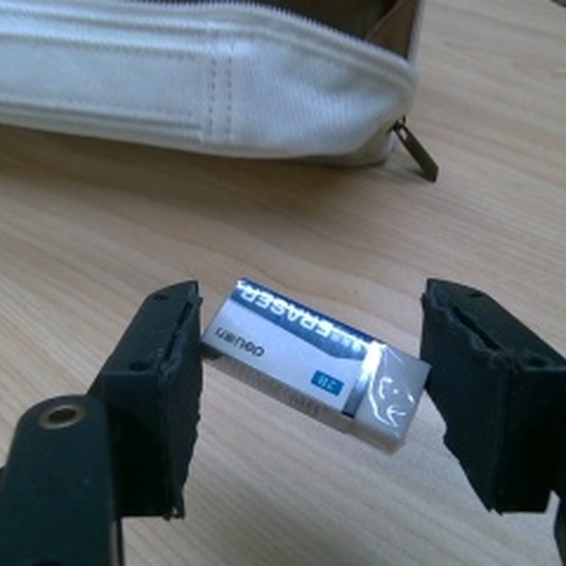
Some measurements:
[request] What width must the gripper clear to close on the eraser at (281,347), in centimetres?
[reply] 1.6
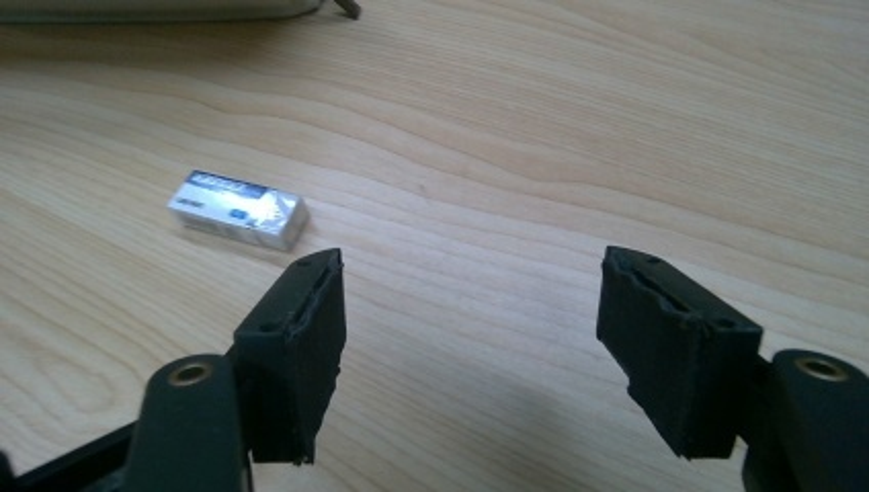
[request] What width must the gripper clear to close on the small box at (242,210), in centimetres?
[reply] 1.9
